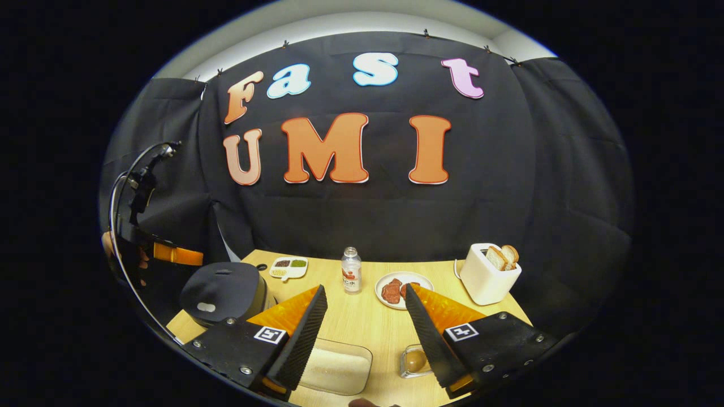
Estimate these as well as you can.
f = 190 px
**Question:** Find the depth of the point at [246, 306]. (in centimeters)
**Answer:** 26.6cm

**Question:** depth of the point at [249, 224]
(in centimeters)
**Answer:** 79.3cm

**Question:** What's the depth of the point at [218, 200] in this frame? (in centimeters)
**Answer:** 74.2cm

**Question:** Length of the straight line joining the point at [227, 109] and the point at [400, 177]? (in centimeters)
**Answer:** 98.6cm

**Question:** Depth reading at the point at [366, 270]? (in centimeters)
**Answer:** 71.5cm

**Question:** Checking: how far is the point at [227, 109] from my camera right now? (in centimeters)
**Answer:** 61.1cm

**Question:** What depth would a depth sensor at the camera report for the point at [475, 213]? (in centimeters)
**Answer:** 69.1cm

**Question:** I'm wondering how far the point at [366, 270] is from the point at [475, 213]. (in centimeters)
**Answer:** 55.8cm

